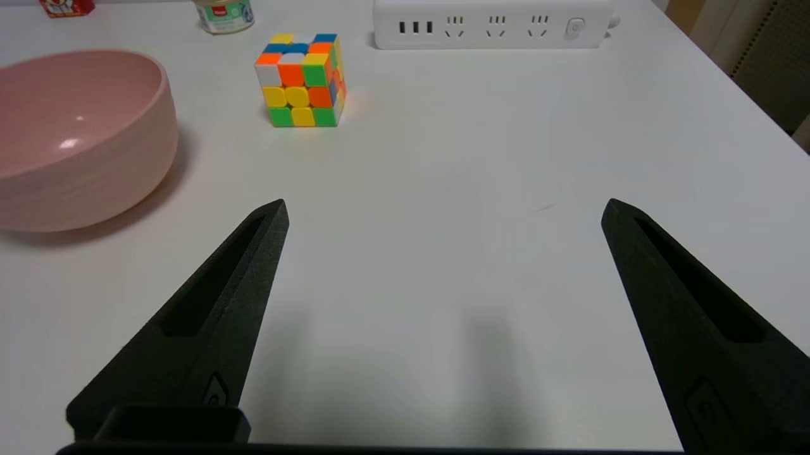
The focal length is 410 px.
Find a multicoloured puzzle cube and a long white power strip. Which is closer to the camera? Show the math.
Multicoloured puzzle cube: pixel (303, 79), depth ~ 31.7 cm
Long white power strip: pixel (493, 23), depth ~ 41.6 cm
Depths: 31.7 < 41.6
Closer: multicoloured puzzle cube
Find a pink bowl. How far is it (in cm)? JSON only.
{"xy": [75, 136], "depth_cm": 31.8}
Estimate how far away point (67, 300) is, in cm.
24.1
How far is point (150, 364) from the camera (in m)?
0.067
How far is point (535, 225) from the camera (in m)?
0.268
